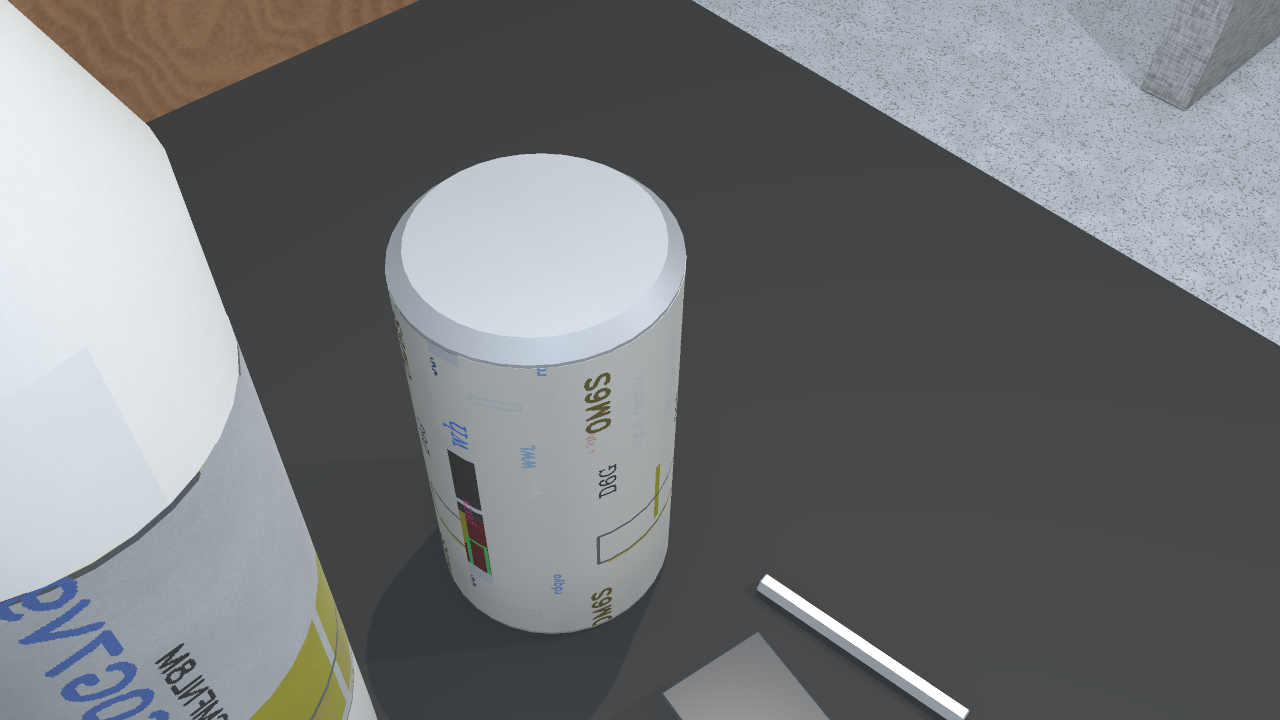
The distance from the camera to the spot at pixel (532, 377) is two hundred thirty-five millimetres.
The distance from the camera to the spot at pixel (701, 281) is four hundred fifteen millimetres.
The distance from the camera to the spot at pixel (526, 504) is two hundred seventy-one millimetres.
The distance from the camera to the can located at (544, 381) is two hundred thirty-seven millimetres.
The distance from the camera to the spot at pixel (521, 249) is two hundred forty-nine millimetres.
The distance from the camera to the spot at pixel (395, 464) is three hundred sixty millimetres.
